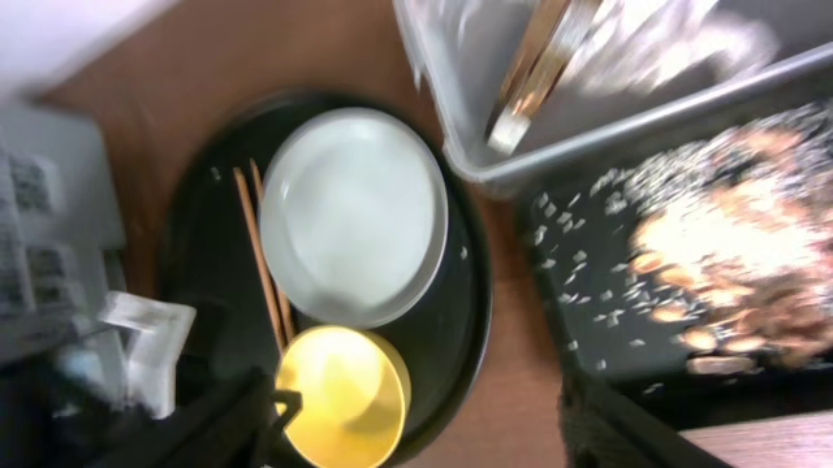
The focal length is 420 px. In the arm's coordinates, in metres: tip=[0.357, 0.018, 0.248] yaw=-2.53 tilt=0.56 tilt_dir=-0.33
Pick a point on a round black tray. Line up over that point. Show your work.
Round black tray: at (437, 336)
Going straight down, the gripper lands at: (525, 282)
Error right in the picture ~ -0.072 m
Error up in the picture ~ -0.049 m
Picture right, in the arm's axes = (cos(yaw), sin(yaw)) = (cos(-2.53), sin(-2.53)) = (-0.819, -0.574)
Picture up, in the arm's axes = (-sin(yaw), cos(yaw)) = (0.574, -0.819)
Move = error right * picture right + error up * picture up = -0.072 * (-0.819, -0.574) + (-0.049) * (0.574, -0.819) = (0.031, 0.081) m
Target = tip + move = (0.357, 0.018) + (0.031, 0.081) = (0.388, 0.099) m
Distance to move = sqrt(0.031**2 + 0.081**2) = 0.087 m
Already lined up (within 0.02 m)? 0.087 >= 0.02, so no
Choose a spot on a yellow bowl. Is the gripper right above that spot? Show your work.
Yellow bowl: at (342, 365)
Going straight down, the gripper lands at: (525, 282)
Error right in the picture ~ -0.161 m
Error up in the picture ~ -0.084 m
Picture right, in the arm's axes = (cos(yaw), sin(yaw)) = (cos(-2.53), sin(-2.53)) = (-0.819, -0.574)
Picture up, in the arm's axes = (-sin(yaw), cos(yaw)) = (0.574, -0.819)
Move = error right * picture right + error up * picture up = -0.161 * (-0.819, -0.574) + (-0.084) * (0.574, -0.819) = (0.084, 0.161) m
Target = tip + move = (0.357, 0.018) + (0.084, 0.161) = (0.441, 0.179) m
Distance to move = sqrt(0.084**2 + 0.161**2) = 0.182 m
Lined up (within 0.02 m)? 0.182 >= 0.02, so no
